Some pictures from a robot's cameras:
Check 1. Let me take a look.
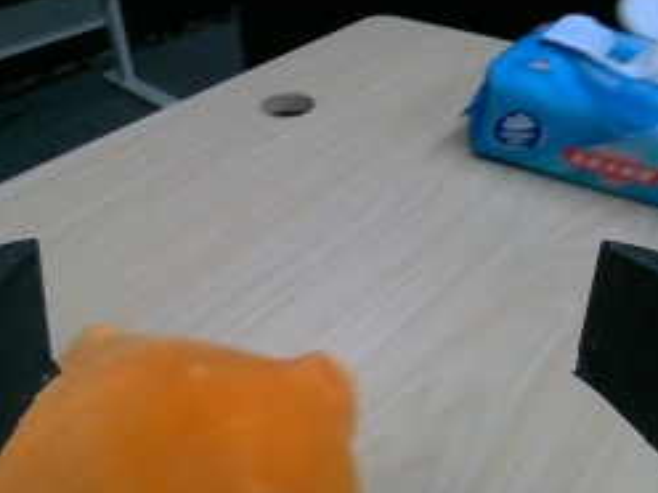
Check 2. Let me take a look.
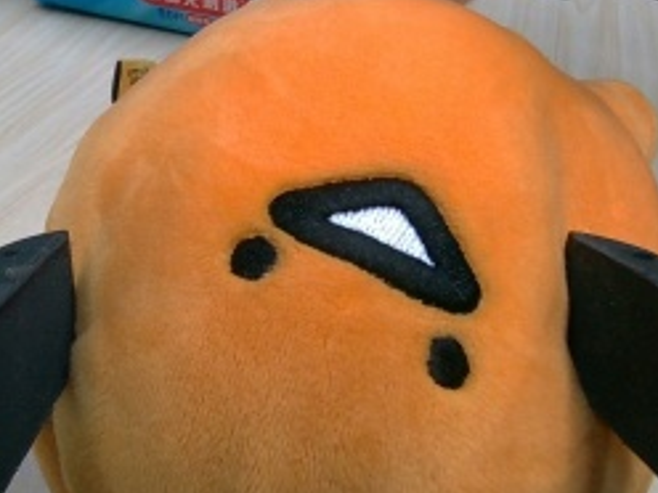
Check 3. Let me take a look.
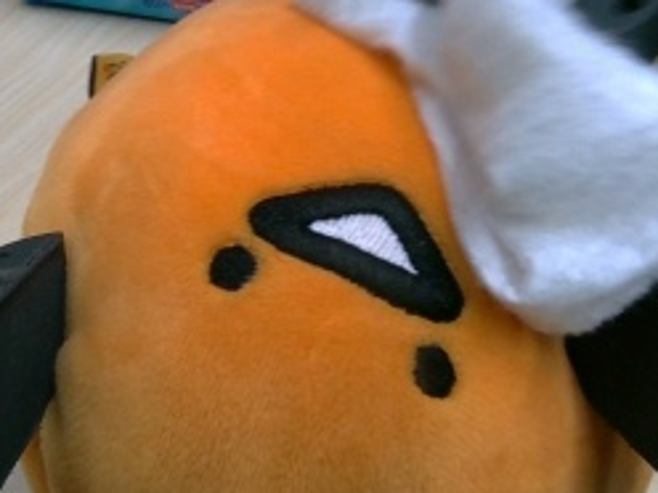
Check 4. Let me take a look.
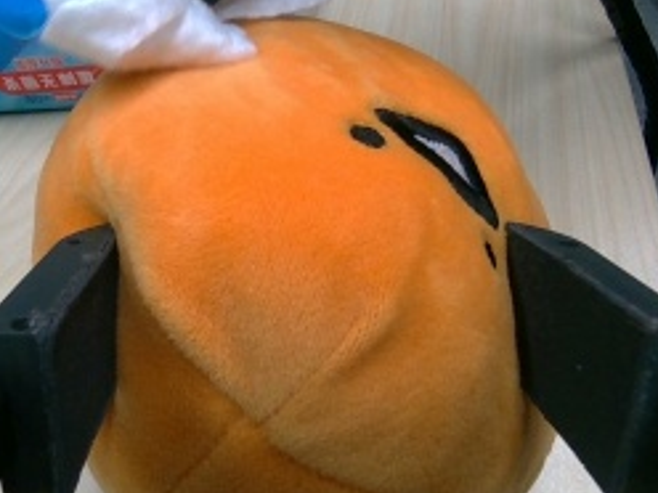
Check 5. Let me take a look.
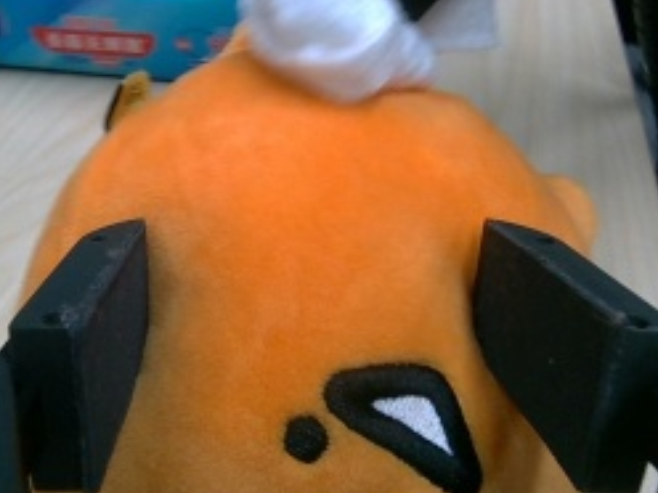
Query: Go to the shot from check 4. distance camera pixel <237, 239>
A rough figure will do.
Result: ~7 cm.
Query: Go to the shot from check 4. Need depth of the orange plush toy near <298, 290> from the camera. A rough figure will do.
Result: ~7 cm.
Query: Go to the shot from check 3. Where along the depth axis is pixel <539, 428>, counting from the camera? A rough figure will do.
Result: ~8 cm.
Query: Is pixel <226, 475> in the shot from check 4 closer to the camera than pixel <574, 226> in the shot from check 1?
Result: Yes.
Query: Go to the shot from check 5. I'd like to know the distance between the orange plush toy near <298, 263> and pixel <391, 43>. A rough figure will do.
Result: ~5 cm.
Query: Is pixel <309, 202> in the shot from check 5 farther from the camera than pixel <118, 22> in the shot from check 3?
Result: No.
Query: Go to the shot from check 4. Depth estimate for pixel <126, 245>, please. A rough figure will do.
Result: ~7 cm.
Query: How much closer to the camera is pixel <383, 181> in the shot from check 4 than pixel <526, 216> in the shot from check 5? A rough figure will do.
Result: 3 cm.
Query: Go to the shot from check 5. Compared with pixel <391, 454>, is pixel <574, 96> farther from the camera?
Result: Yes.
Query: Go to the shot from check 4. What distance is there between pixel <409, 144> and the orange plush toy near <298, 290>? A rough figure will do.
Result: ~3 cm.
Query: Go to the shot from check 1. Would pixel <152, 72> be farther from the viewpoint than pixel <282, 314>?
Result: Yes.
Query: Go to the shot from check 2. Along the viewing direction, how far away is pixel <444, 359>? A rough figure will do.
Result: ~8 cm.
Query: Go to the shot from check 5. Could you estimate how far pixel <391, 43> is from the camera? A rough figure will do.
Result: ~11 cm.
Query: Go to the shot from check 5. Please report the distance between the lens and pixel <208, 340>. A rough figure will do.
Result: ~9 cm.
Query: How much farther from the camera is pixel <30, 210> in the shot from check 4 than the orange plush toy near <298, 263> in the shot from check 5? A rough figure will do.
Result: 15 cm.
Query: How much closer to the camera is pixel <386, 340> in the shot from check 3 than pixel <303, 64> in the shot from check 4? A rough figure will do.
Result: 2 cm.
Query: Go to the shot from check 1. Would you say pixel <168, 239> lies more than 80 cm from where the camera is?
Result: No.
